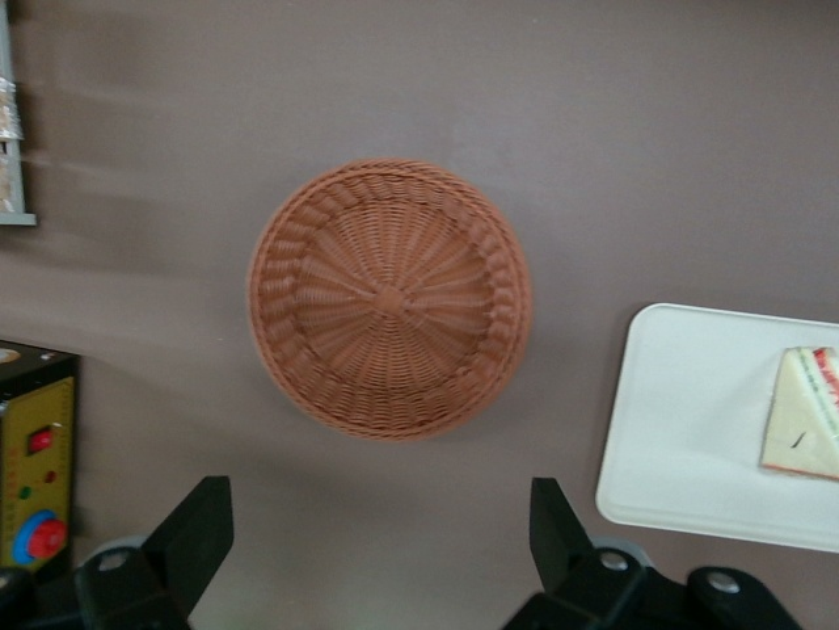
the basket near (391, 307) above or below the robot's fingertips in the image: Above.
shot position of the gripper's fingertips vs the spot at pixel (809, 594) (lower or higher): Higher.
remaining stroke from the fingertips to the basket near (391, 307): 16.0 inches.
